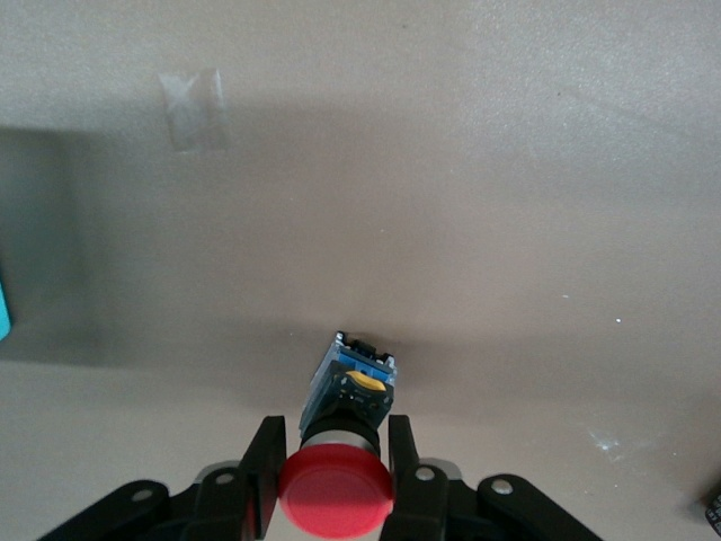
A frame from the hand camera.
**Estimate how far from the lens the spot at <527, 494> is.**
0.11 m.

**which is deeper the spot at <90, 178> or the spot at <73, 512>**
The spot at <73, 512>.

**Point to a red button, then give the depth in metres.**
<337, 484>, 0.13 m

